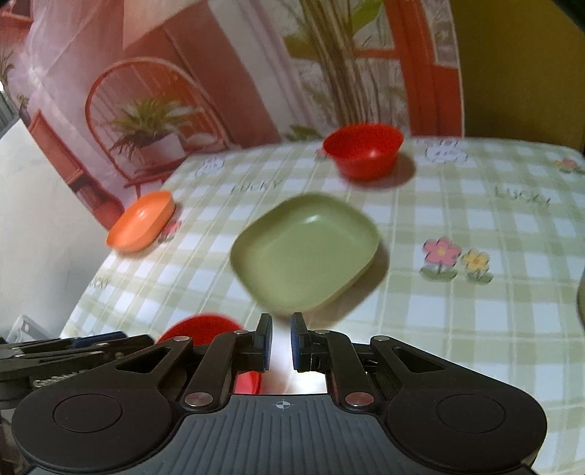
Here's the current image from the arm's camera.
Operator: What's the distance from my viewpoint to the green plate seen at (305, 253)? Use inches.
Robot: About 12.3 in
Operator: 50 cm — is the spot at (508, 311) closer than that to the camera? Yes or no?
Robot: Yes
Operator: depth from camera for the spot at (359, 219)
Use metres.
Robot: About 0.288 m
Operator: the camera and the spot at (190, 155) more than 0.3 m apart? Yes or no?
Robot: Yes
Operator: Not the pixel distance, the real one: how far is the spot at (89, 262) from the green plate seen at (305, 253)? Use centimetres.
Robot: About 121.9 cm
